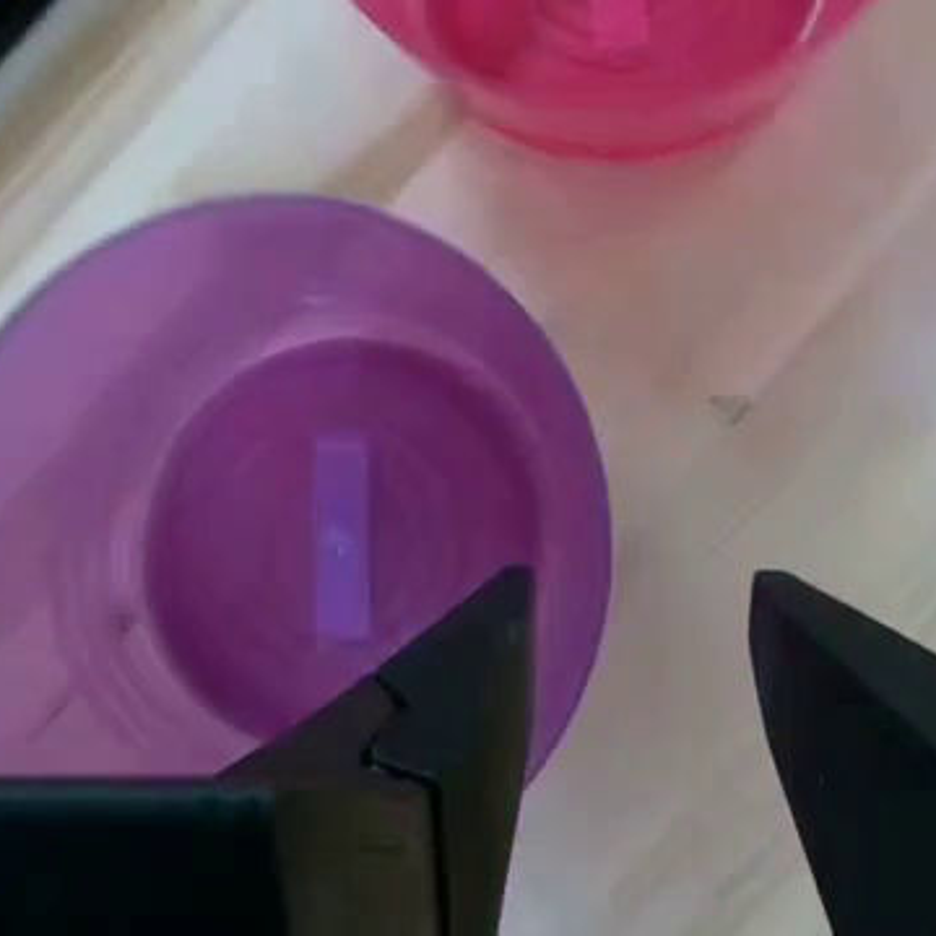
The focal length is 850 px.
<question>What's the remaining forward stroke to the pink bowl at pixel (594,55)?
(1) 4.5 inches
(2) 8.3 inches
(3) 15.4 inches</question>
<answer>(1)</answer>
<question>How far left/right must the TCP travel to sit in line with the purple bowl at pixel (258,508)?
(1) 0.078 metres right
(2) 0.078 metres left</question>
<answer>(2)</answer>
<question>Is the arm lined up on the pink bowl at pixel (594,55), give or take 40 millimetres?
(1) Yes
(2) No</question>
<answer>(2)</answer>
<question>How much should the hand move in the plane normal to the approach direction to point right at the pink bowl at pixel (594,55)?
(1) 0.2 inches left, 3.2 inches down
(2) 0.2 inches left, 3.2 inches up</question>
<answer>(2)</answer>
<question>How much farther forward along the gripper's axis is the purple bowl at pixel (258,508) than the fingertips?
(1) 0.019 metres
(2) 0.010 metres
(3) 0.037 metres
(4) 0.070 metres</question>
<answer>(4)</answer>
